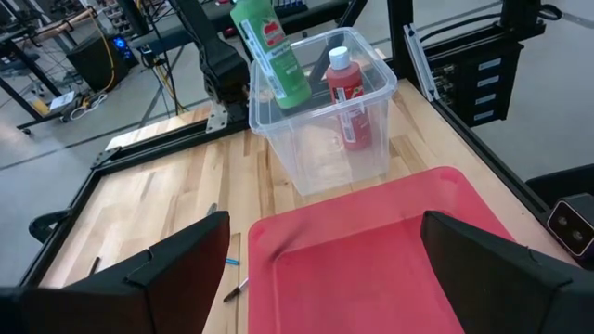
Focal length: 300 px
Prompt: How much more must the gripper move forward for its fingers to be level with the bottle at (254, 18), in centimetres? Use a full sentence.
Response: The approach depth from the fingertips to the bottle at (254, 18) is about 28.7 centimetres.

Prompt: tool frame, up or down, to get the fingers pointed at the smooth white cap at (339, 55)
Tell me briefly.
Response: It's up.

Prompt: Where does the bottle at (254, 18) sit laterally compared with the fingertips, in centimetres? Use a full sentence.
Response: To be in line with the bottle at (254, 18), the fingertips should slide 6.3 centimetres left.

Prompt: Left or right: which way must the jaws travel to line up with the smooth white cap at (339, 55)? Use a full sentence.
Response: To center on the smooth white cap at (339, 55), the arm must translate right.

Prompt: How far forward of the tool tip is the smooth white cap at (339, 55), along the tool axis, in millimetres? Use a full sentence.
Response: The along-axis distance from the fingertips to the smooth white cap at (339, 55) works out to 349 millimetres.

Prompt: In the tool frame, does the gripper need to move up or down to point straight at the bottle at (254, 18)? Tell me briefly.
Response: It's up.

